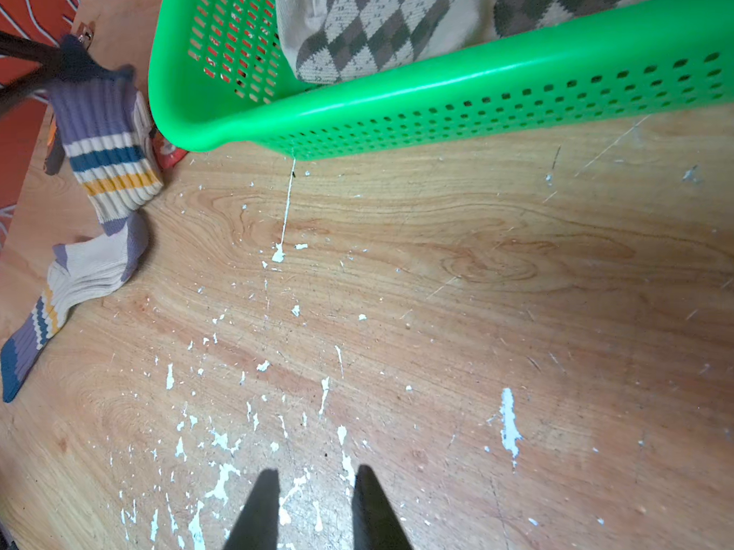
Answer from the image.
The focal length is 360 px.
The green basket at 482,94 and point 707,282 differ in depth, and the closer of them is the green basket at 482,94.
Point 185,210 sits 13 inches from the camera.
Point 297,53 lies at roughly 10 inches from the camera.
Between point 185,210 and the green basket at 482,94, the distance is 11 inches.
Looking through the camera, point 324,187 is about 10 inches away.
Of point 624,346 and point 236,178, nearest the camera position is point 624,346.
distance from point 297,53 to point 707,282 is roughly 10 inches
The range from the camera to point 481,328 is 8 inches.
